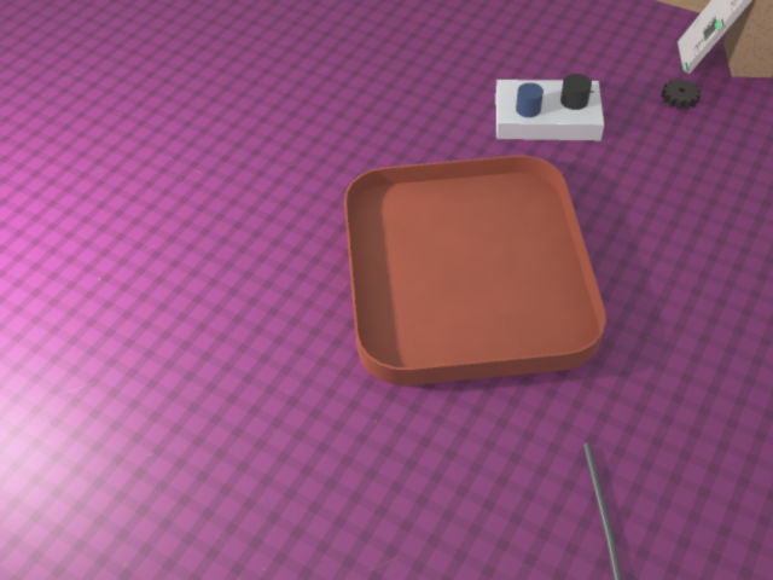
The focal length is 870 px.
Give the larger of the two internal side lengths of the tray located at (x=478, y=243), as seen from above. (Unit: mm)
242

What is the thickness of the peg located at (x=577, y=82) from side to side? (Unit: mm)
31

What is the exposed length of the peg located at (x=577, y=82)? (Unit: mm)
25

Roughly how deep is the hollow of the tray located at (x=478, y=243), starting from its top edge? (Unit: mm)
23

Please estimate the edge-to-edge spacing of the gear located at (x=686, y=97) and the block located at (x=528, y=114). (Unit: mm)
73

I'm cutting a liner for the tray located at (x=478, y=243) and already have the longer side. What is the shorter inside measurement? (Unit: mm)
217

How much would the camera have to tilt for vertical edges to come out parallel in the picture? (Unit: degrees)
52

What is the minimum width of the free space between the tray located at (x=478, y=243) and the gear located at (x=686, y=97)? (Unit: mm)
183

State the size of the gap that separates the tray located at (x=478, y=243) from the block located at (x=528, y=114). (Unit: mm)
52

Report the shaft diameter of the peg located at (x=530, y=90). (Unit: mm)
27

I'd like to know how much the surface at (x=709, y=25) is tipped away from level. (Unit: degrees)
67

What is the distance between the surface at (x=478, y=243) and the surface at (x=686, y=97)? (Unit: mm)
312

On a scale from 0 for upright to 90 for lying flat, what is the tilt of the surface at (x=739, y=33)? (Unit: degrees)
1

